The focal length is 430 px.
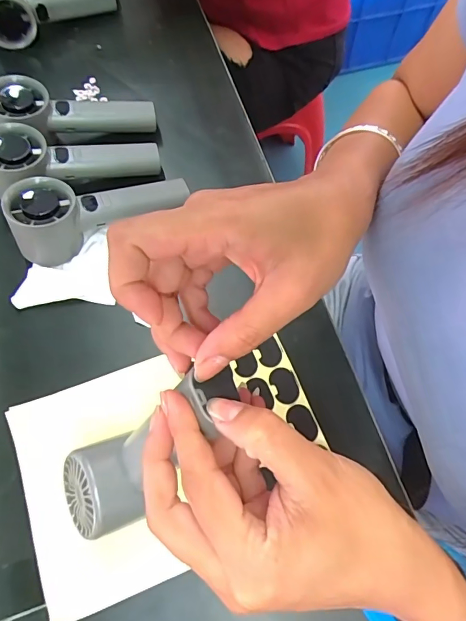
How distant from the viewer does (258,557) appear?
159mm

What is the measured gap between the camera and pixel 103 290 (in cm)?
37.9

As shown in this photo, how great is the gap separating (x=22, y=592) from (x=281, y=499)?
23.0 cm

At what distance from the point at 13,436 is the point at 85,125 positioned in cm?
30.0

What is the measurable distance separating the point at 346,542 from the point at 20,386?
0.28m

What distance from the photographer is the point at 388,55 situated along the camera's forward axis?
4.869 ft

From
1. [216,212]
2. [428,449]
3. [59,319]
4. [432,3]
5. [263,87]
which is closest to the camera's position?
[216,212]

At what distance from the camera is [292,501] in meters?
0.17

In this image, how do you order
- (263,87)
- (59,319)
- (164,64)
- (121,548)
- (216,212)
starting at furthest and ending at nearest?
1. (263,87)
2. (164,64)
3. (59,319)
4. (121,548)
5. (216,212)

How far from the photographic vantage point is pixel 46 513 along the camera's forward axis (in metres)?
0.31

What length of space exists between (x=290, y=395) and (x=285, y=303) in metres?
0.17

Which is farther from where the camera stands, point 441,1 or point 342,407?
point 441,1

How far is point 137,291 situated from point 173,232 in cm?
2.8

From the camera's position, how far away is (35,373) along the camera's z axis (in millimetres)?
348

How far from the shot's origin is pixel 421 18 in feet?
4.70

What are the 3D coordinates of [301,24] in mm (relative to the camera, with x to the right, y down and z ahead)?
(112, -471, 687)

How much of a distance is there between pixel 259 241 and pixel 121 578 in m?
0.26

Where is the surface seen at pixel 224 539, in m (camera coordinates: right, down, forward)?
(-0.003, 0.086, 0.164)

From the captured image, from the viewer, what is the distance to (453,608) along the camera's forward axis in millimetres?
182

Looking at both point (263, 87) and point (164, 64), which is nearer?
point (164, 64)

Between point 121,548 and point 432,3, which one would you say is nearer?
point 121,548

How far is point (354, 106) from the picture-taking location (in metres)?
1.53

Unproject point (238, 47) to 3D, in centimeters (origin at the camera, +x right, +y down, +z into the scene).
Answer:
(0.9, -40.6, 64.5)
